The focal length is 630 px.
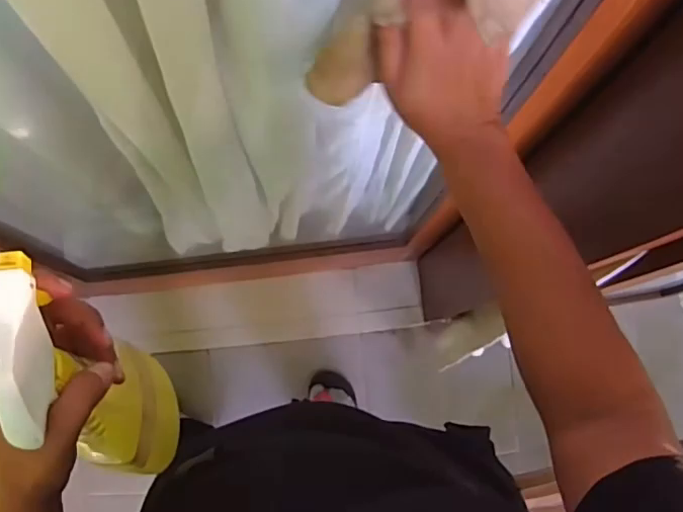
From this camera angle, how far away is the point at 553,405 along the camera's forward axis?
37.3cm

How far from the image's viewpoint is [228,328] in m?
1.307

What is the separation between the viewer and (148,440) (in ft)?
1.330

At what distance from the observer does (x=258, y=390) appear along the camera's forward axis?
1.287 meters

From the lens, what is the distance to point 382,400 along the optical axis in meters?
1.302

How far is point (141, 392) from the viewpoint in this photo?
40.7cm

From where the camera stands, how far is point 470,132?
1.308 feet

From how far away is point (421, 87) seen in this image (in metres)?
0.386
